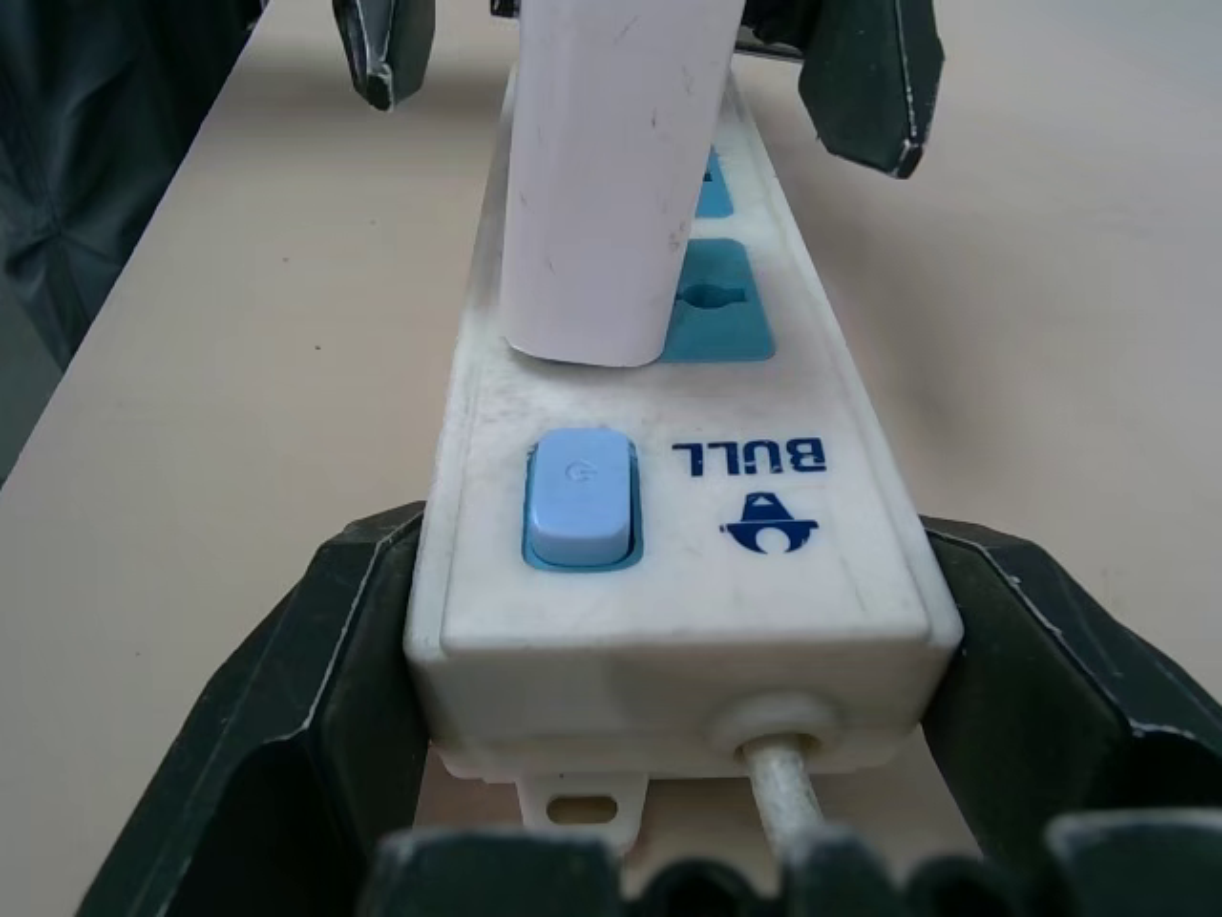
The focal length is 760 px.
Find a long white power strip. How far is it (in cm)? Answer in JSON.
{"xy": [774, 602], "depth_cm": 7.3}
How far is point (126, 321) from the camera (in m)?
0.162
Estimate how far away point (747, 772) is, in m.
0.085
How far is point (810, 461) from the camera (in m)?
0.086
